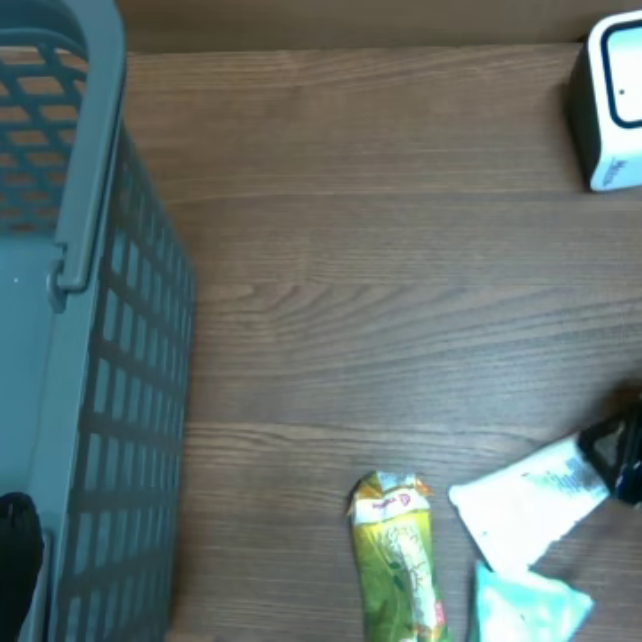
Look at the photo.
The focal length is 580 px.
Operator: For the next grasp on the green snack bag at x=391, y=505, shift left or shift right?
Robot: Right
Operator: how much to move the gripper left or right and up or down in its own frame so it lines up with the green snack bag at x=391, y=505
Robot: Right: 4.0 centimeters, then down: 23.4 centimeters
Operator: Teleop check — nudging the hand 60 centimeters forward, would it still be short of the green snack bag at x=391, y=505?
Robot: Nope
